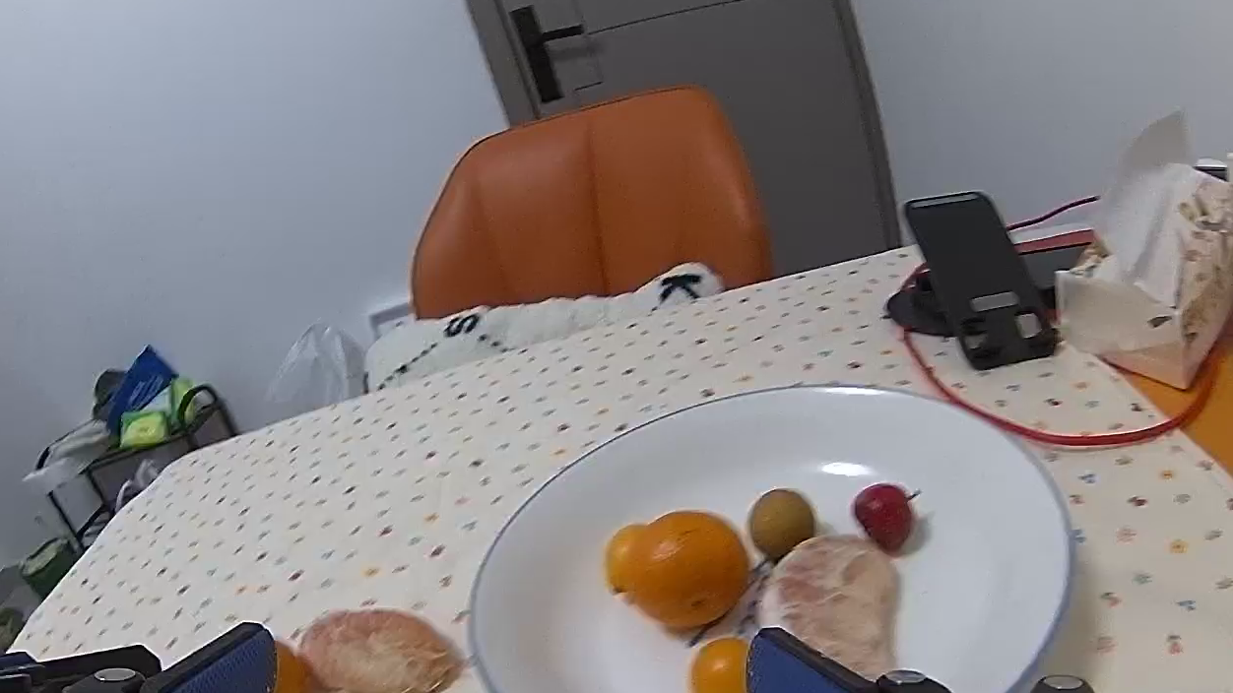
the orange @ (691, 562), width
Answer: Roughly 1.6 inches.
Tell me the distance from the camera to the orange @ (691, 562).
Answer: About 9.3 inches from the camera.
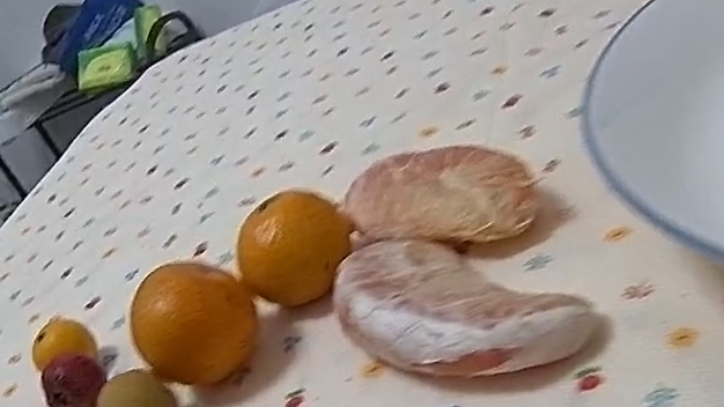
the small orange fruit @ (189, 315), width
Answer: Roughly 1.6 inches.
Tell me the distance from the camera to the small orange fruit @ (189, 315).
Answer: About 10.1 inches from the camera.
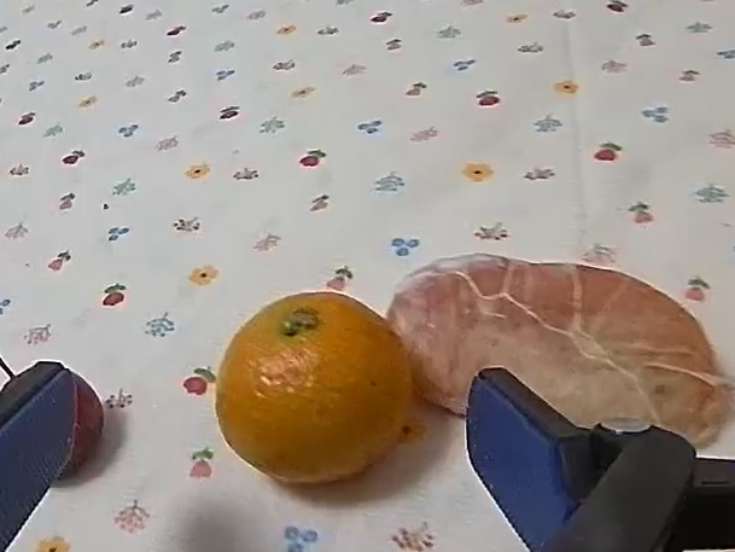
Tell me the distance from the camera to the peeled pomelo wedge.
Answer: About 6.6 inches from the camera.
